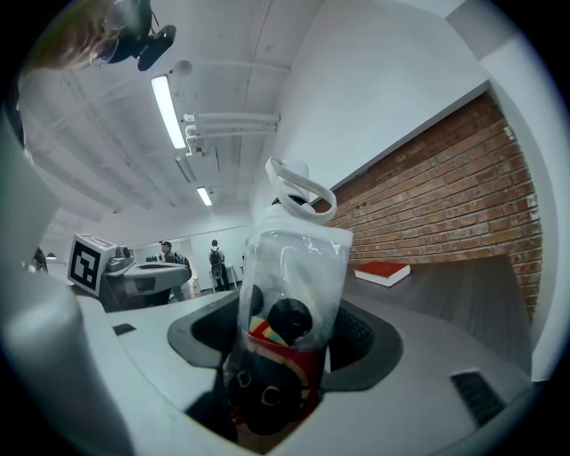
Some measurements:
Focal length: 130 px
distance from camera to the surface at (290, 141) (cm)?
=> 162 cm
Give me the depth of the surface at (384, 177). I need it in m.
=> 0.79 m
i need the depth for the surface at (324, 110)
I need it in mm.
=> 957 mm
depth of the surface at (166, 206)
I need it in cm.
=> 440 cm
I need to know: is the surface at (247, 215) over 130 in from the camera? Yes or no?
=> Yes
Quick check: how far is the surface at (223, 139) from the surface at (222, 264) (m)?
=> 3.68 m
